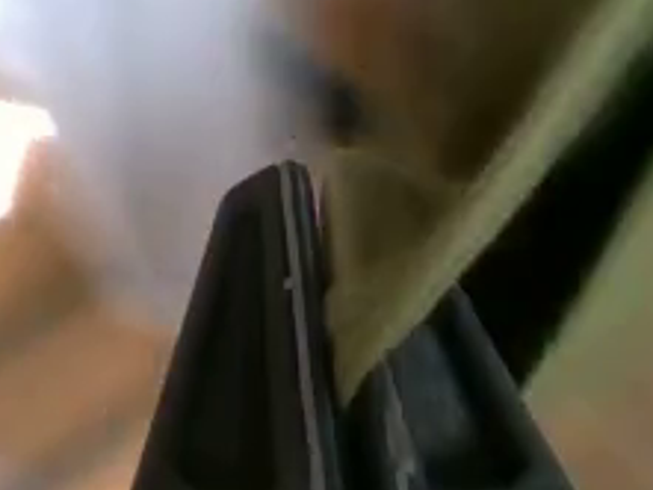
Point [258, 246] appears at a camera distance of 3.7 inches.
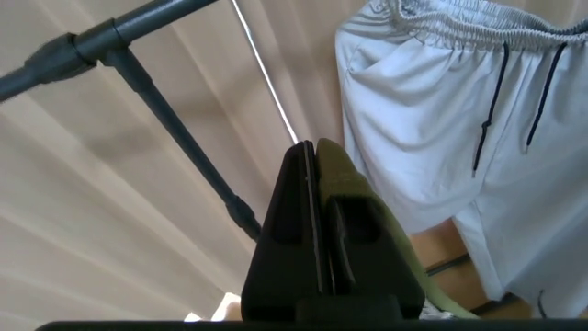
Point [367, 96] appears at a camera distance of 20.9 inches.
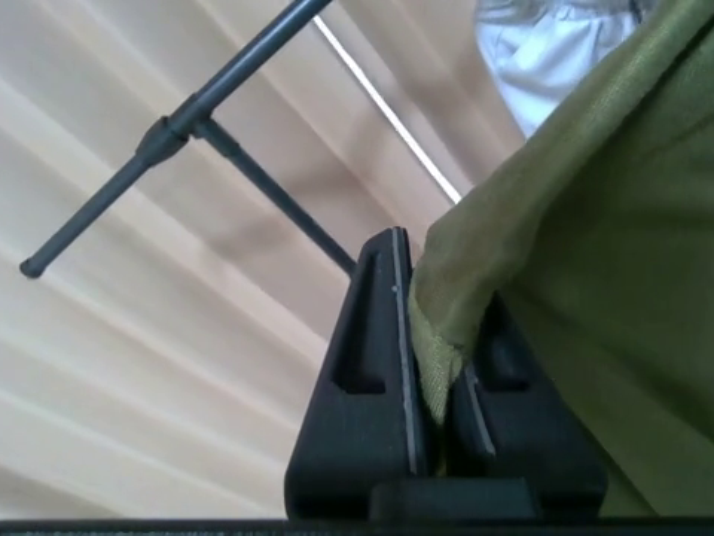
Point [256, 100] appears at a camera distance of 30.4 inches.
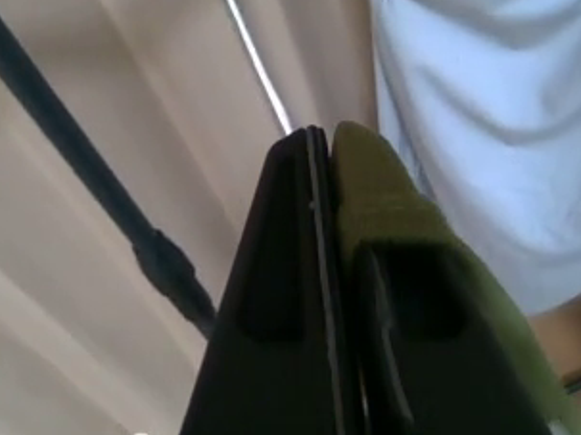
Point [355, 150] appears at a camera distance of 4.3 inches.
